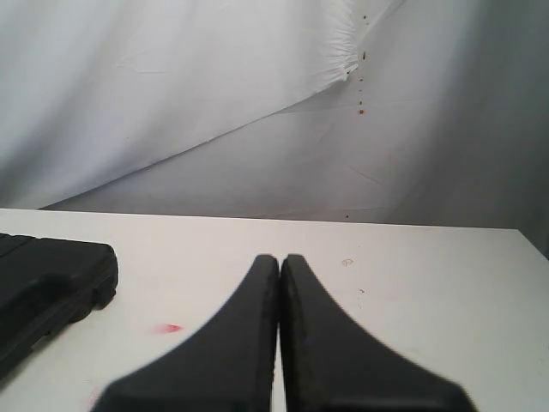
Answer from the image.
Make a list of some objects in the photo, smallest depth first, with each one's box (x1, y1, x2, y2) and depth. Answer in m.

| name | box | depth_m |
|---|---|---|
| black plastic case | [0, 233, 118, 379] | 0.453 |
| white sheet | [0, 0, 357, 208] | 0.942 |

